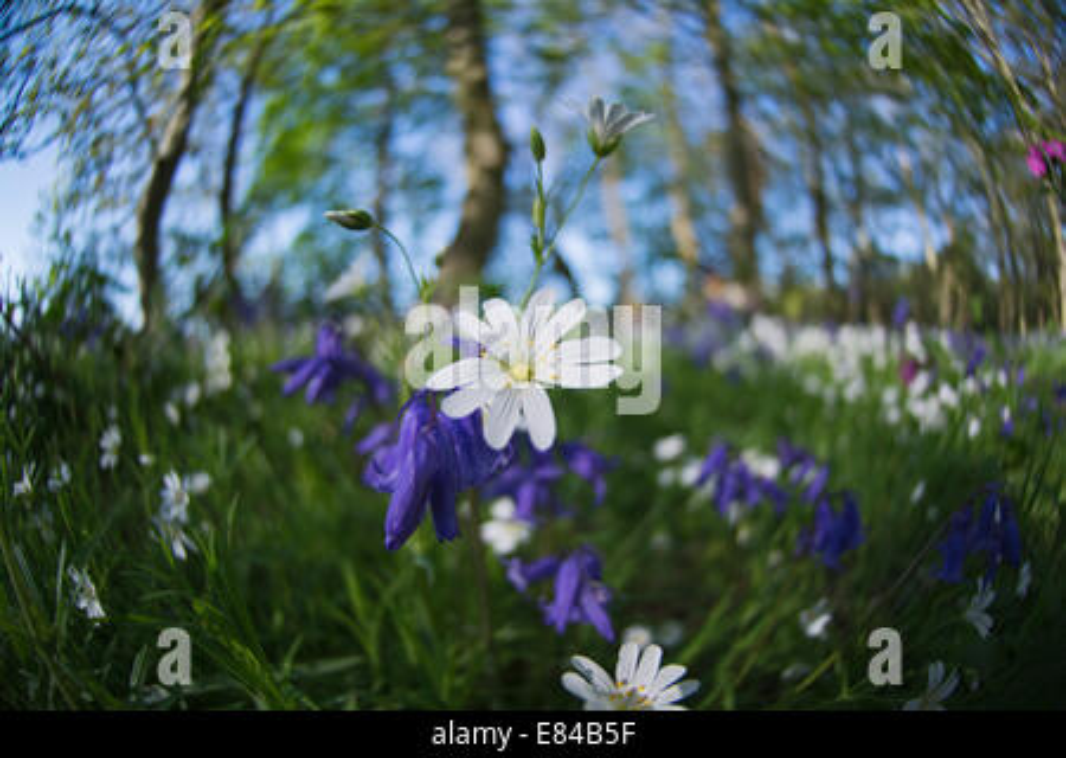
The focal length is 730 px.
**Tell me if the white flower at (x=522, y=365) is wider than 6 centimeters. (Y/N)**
N.

